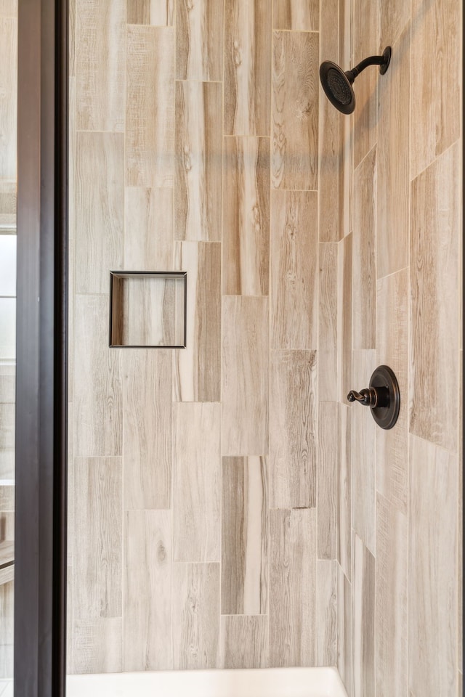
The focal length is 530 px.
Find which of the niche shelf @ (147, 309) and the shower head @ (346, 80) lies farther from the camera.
The niche shelf

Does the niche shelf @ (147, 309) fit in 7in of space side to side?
No

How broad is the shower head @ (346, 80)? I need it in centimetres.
Roughly 15.1cm

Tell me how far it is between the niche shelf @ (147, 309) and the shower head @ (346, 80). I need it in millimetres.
Roughly 1023mm

